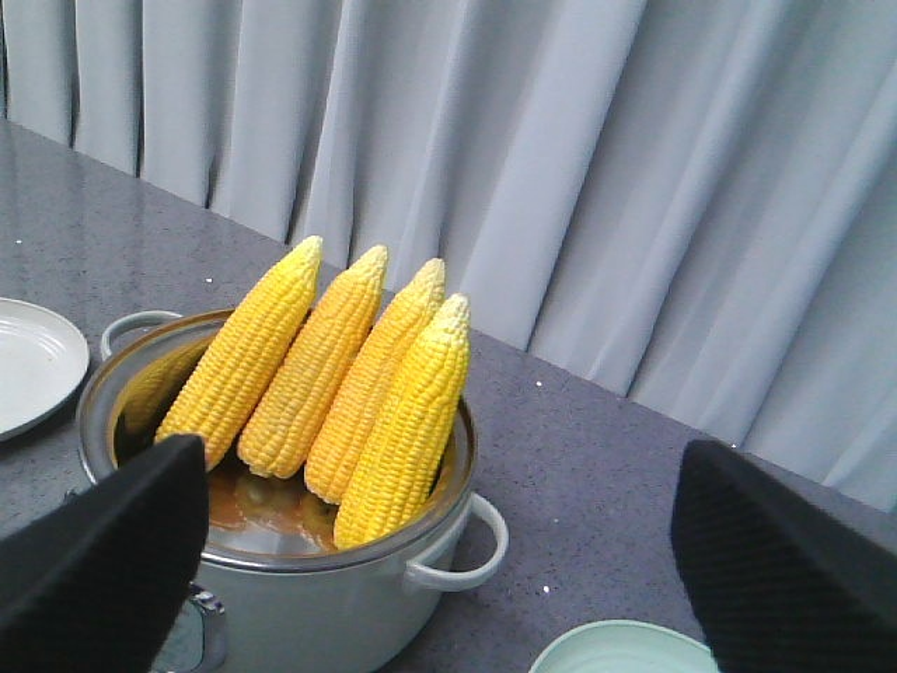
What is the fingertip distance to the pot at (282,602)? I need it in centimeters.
The pot at (282,602) sits 26.4 centimeters from the gripper's fingertips.
